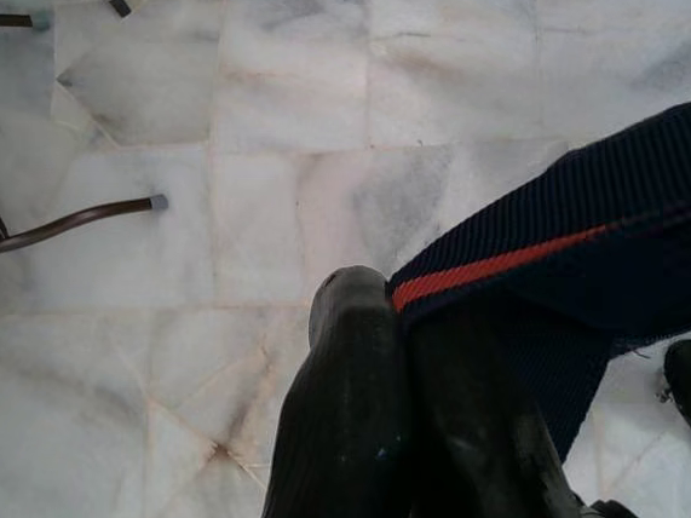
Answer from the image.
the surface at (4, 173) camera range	84.8 centimetres
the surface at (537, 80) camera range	74.2 centimetres
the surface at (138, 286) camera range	77.9 centimetres
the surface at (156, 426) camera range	73.7 centimetres
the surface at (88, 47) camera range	87.0 centimetres
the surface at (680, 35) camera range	72.4 centimetres
